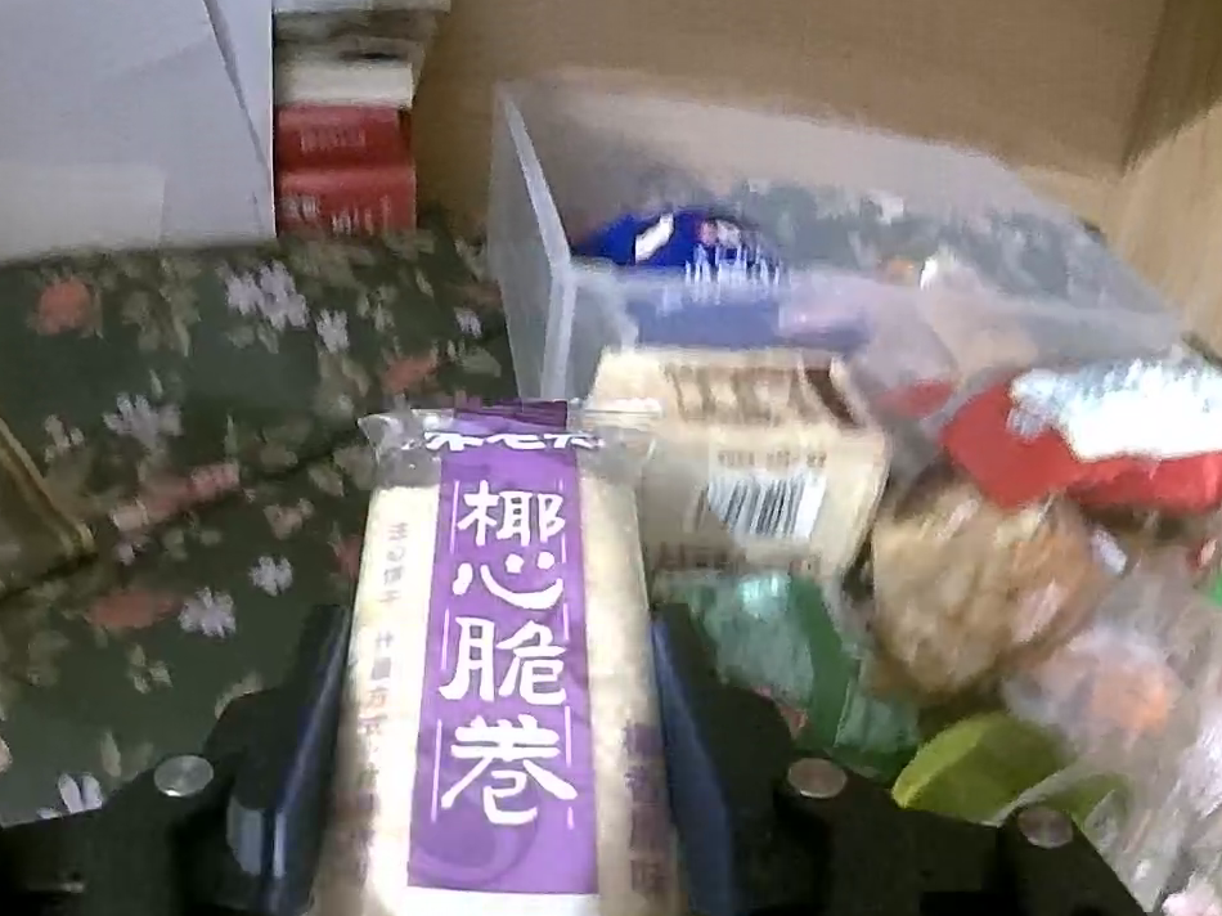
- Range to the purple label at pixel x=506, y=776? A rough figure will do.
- Approx. 90 millimetres
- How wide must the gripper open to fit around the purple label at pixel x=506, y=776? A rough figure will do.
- Approx. 21 millimetres
